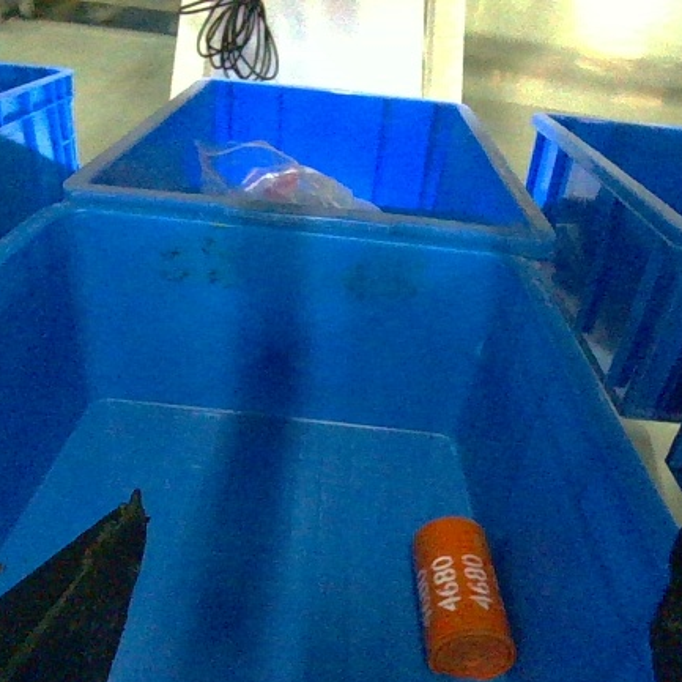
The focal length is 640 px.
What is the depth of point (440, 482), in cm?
46.2
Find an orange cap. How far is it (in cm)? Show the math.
Pixel: (465, 596)
Opposite edges: (453, 517), (474, 680)
Size in the image = sqrt((474 - 453)^2 + (680 - 517)^2) = 164 px
Real size ≈ 8.8 cm
Depth = focal length * real size / size in the image = 640 * 8.8 / 164 = 34.3 cm
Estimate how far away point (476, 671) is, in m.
0.33
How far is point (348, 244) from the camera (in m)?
0.43
